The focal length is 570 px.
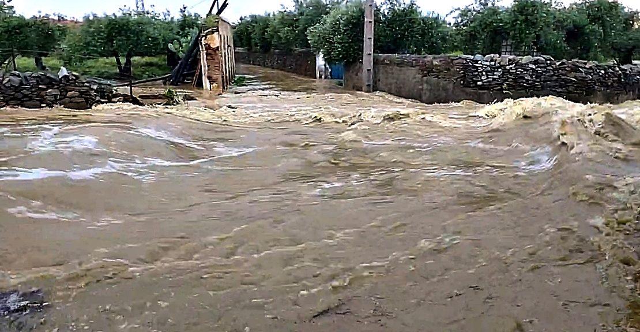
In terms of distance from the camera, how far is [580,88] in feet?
40.3

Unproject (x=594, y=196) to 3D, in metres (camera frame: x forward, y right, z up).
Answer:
(5.01, 2.40, -0.26)

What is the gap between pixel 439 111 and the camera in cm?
1056

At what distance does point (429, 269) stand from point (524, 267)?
584 mm

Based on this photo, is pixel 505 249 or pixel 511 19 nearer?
pixel 505 249

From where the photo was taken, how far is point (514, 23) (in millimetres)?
14359

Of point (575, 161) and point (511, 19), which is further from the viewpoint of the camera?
point (511, 19)

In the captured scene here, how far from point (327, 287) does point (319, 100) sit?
31.6 feet

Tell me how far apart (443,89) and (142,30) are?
10.2m

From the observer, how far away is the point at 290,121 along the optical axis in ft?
29.7

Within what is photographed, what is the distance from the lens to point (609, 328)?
277 centimetres

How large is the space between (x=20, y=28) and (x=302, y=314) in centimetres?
1528

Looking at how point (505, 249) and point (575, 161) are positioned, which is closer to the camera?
point (505, 249)

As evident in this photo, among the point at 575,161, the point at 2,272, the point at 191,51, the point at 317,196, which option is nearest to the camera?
the point at 2,272

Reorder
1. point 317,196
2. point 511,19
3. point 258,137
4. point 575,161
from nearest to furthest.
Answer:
point 317,196 < point 575,161 < point 258,137 < point 511,19

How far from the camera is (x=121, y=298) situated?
300 cm

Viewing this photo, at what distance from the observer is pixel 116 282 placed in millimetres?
3189

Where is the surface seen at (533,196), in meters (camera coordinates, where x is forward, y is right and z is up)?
(5.04, 1.88, -0.26)

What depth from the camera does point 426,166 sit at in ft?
19.8

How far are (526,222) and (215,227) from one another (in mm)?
2312

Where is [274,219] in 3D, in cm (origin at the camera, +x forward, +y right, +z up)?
(428, -34, -40)

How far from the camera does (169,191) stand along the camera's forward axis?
4.96 meters

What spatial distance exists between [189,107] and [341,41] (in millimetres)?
6221
